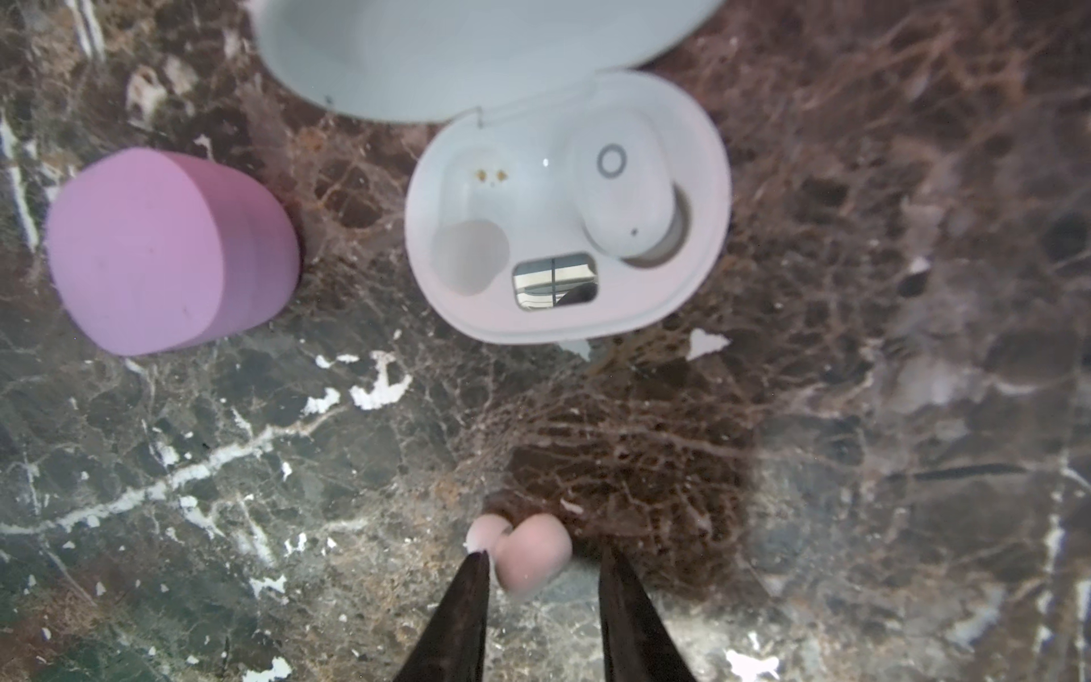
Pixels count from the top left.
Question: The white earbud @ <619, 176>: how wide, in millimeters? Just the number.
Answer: 15

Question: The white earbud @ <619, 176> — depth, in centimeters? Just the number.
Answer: 5.7

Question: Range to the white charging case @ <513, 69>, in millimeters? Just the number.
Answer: 60

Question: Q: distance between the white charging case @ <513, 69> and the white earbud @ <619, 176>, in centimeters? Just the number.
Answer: 2.4

